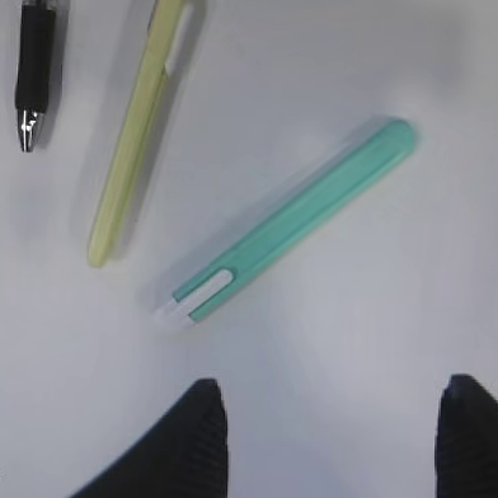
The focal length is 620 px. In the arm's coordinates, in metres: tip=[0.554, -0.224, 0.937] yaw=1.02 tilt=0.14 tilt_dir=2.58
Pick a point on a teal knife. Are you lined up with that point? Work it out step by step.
Teal knife: pixel (292, 217)
Going straight down, the gripper lands at: (321, 227)
Offset right in the image ≈ -0.012 m
Offset up in the image ≈ 0.006 m
Image right, in the arm's axes = (cos(yaw), sin(yaw)) = (cos(1.02), sin(1.02)) = (0.523, 0.852)
Image up, in the arm's axes = (-sin(yaw), cos(yaw)) = (-0.852, 0.523)
Move = offset right · image right + offset up · image up = -0.012 · (0.523, 0.852) + 0.006 · (-0.852, 0.523) = (-0.011, -0.007) m
Target = tip + move = (0.554, -0.224) + (-0.011, -0.007) = (0.543, -0.231) m
Length of the move = √((-0.011)² + (-0.007)²) = 0.013 m
Lined up (within 0.02 m)? 0.013 < 0.02, so yes
